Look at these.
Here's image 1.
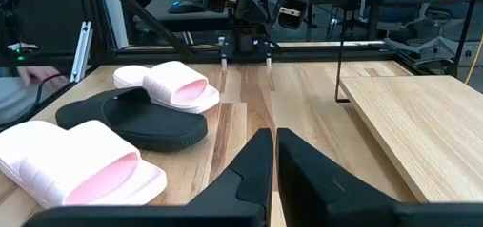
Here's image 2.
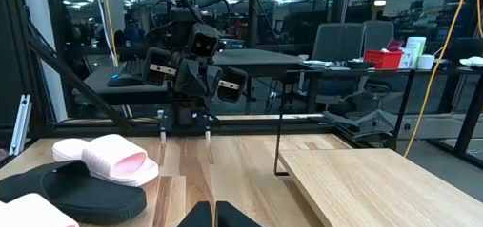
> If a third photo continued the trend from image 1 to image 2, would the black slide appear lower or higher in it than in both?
Lower.
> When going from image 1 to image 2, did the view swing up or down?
Up.
